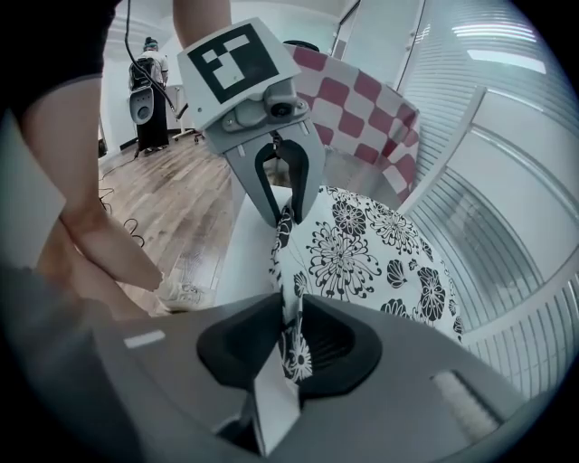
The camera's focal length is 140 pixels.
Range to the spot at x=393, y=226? 24.7cm
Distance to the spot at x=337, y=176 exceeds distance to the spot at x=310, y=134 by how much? 47.4cm
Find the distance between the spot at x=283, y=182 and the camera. 127.7cm
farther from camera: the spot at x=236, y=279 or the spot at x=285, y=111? the spot at x=236, y=279
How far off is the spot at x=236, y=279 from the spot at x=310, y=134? 17.2cm
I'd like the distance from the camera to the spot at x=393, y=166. 36.0cm
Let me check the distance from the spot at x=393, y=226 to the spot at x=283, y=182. 115.0cm
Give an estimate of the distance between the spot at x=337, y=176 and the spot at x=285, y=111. 56.6cm
